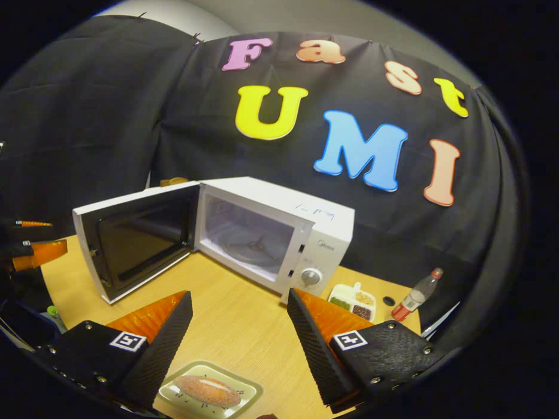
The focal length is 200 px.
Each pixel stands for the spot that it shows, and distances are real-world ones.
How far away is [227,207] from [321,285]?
0.395 m

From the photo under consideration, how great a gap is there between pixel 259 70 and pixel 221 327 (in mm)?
1105

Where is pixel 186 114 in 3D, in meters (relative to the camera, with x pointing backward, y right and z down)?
(-0.839, -0.477, -0.608)

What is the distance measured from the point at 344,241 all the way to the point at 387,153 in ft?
1.714

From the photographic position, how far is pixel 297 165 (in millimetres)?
769

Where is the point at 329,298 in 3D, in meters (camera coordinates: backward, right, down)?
(-0.485, 0.155, 0.283)

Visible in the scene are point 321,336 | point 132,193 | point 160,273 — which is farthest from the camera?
point 132,193

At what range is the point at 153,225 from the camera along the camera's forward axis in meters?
0.335

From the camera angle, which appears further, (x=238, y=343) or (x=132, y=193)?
(x=132, y=193)

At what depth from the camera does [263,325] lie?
34.3 cm

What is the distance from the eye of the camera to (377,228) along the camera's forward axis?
709 mm

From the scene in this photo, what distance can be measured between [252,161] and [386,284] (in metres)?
0.824

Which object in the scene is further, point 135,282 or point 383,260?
point 383,260

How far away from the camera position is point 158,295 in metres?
0.317

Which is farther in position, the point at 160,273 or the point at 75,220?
the point at 160,273

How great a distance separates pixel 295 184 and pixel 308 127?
274 mm

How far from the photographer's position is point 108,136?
786mm

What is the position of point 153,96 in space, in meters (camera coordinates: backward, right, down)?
(-0.779, -0.712, -0.810)

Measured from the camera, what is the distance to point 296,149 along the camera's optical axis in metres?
0.753

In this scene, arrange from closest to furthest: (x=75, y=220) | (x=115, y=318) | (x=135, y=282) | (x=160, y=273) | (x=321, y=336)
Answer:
(x=321, y=336) → (x=75, y=220) → (x=115, y=318) → (x=135, y=282) → (x=160, y=273)

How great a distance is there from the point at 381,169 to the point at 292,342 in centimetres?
69.6

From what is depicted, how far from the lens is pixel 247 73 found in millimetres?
712

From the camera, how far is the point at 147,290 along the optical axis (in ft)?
1.039
